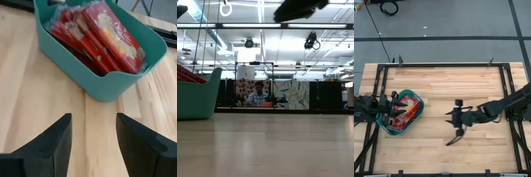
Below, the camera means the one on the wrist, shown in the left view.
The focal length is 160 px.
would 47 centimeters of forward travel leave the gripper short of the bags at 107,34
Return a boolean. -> false
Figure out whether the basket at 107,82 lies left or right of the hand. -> right
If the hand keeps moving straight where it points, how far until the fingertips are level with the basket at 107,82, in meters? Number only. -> 0.186
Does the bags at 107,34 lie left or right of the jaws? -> right
